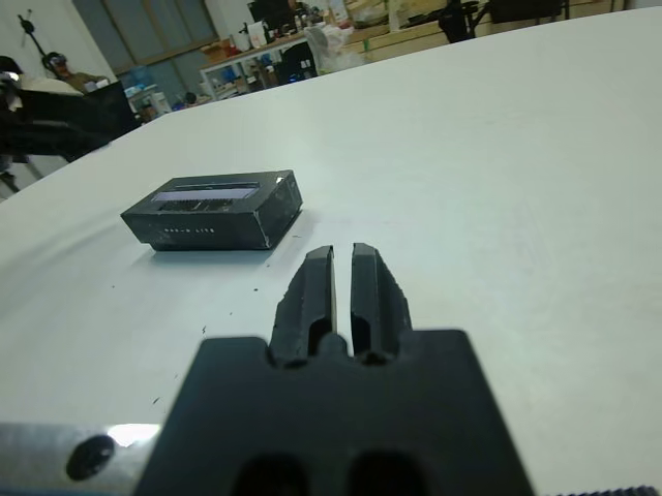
the box at pixel (235, 211) depth estimate (inches) = 7.1
the box at pixel (235, 211) length (inches) = 4.9
